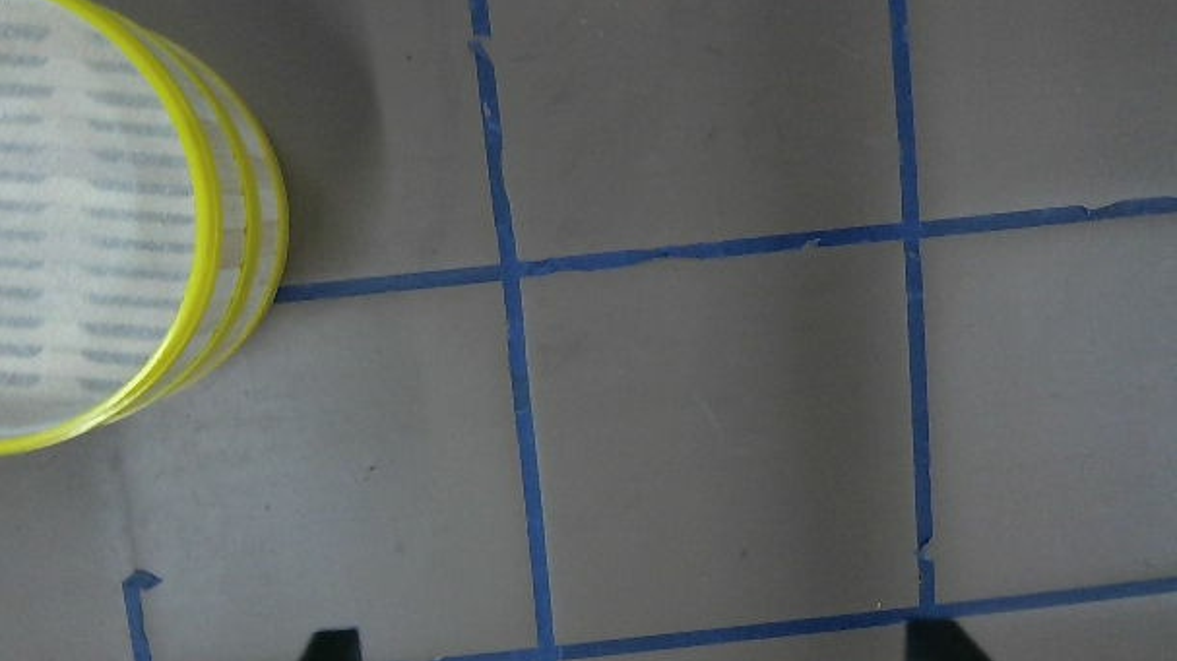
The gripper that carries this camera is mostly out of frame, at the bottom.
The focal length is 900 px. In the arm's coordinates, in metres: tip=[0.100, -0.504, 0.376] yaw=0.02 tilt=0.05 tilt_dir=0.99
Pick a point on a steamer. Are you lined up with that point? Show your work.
Steamer: pixel (55, 204)
Where the gripper would land: (564, 375)
Gap right in the image: about -0.243 m
Gap up in the image: about 0.101 m
Image right, in the arm's axes = (cos(yaw), sin(yaw)) = (cos(0.02), sin(0.02)) = (1.000, 0.020)
Image up, in the arm's axes = (-sin(yaw), cos(yaw)) = (-0.020, 1.000)
Move = gap right * image right + gap up * image up = -0.243 * (1.000, 0.020) + 0.101 * (-0.020, 1.000) = (-0.245, 0.096) m
Target = tip + move = (0.100, -0.504) + (-0.245, 0.096) = (-0.145, -0.408) m
Distance to move = sqrt((-0.245)^2 + 0.096^2) = 0.263 m
Lined up (within 0.02 m)? 0.263 >= 0.02, so no
